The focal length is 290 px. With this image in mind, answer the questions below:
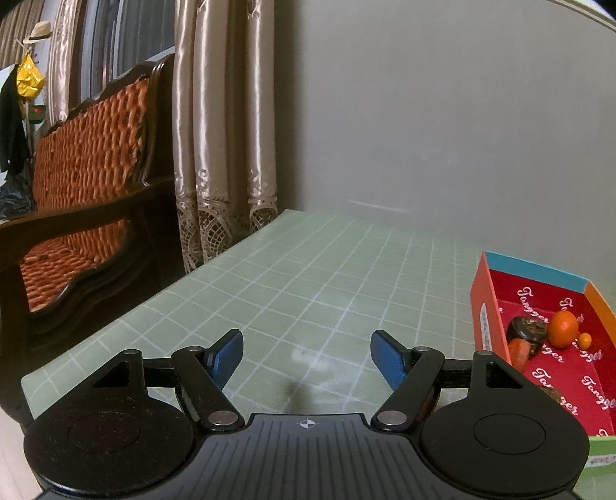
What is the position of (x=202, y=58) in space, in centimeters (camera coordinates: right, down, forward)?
(-19.0, -37.6, 39.6)

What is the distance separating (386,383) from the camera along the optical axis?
0.196 meters

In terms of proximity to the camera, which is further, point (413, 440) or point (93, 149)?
point (93, 149)

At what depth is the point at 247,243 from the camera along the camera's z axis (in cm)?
41.5

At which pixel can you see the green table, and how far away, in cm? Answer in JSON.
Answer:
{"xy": [308, 277], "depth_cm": 33.3}

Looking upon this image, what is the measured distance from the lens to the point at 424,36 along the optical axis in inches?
14.15

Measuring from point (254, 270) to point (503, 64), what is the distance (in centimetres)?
53.8

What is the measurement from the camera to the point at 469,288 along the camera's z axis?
1.037 ft

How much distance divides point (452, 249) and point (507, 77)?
1.092ft

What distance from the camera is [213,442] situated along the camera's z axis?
5.1cm

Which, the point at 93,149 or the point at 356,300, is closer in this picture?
the point at 356,300

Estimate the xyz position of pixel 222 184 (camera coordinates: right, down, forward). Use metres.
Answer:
(-0.162, -0.155, 0.516)

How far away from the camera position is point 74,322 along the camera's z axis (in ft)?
1.441

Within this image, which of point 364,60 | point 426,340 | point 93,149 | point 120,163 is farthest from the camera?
point 93,149

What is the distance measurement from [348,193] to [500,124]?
13.07 inches

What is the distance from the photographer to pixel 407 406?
0.212ft

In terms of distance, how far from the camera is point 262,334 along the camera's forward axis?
0.244 meters

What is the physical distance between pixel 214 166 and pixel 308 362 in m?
0.418
